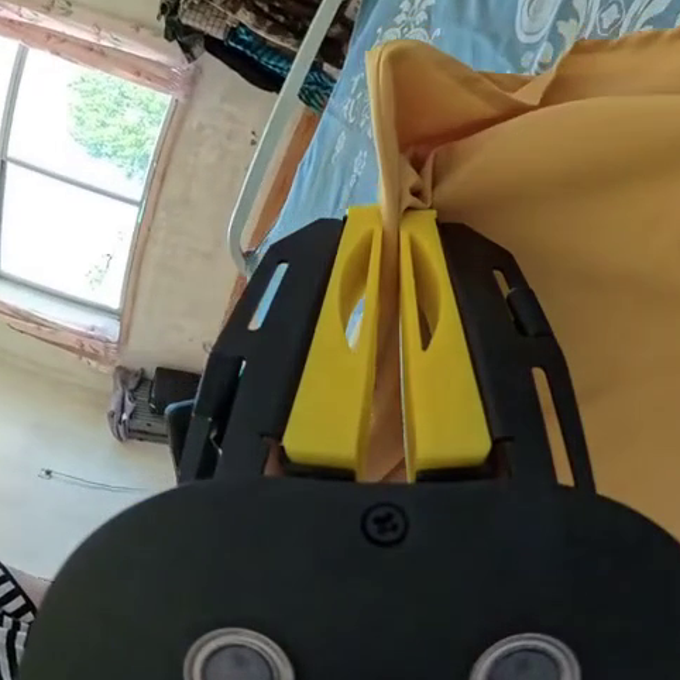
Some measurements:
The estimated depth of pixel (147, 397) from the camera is 382.0 cm.
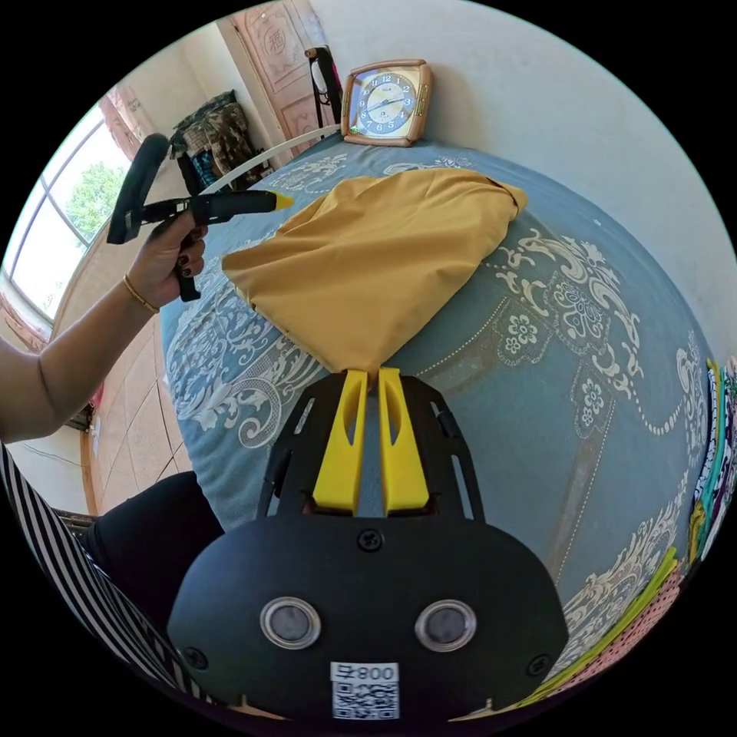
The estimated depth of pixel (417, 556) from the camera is 4.1 cm.
